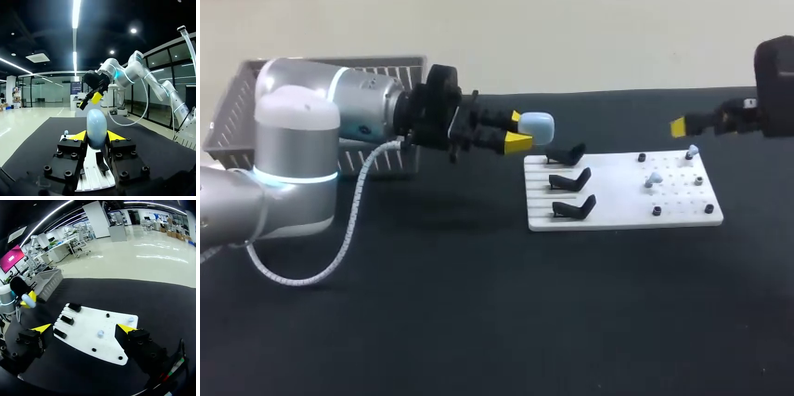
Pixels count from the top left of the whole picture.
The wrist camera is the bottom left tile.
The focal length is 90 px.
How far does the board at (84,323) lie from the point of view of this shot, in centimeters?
29.2 centimeters
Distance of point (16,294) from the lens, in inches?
9.1 inches
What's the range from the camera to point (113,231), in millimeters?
2830 millimeters
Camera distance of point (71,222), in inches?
163.1 inches
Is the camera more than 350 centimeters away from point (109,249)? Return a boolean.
false
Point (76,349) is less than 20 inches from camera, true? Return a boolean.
true
